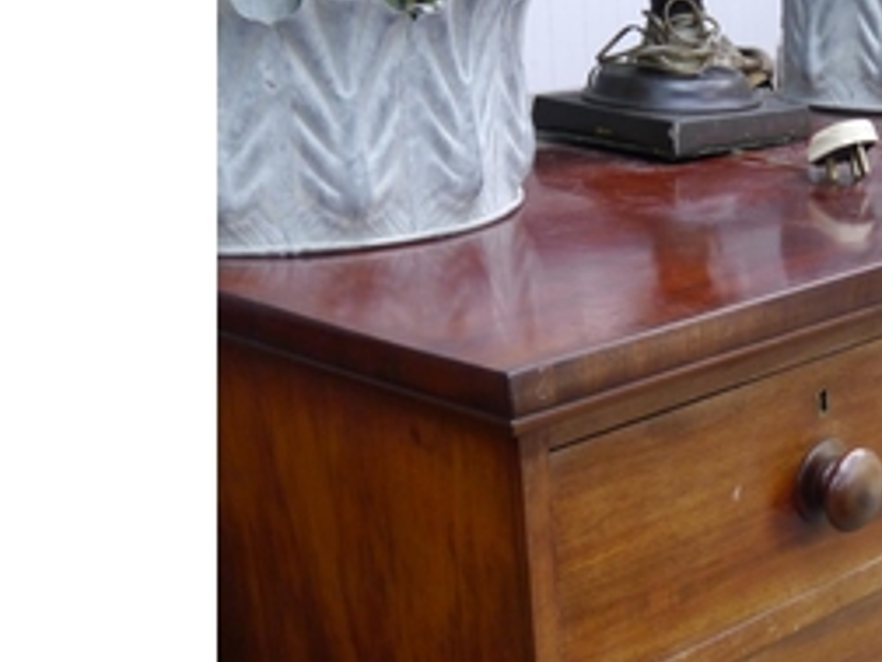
<question>Answer this for the image: the white ceramic planter @ (369, 117) closer to the camera than the lamp base @ (670, 124)? Return JSON.</question>
<answer>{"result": true}</answer>
<question>What's the z-distance of the spot at (666, 359) from the camera (meters)? Return JSON.</question>
<answer>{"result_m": 1.9}</answer>
<question>How much distance separates the camera from the spot at (404, 534) (meters)? Return JSON.</question>
<answer>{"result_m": 2.0}</answer>
<question>distance camera the spot at (540, 541)
Give it in meters. Return JSON.</question>
<answer>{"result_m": 1.9}</answer>
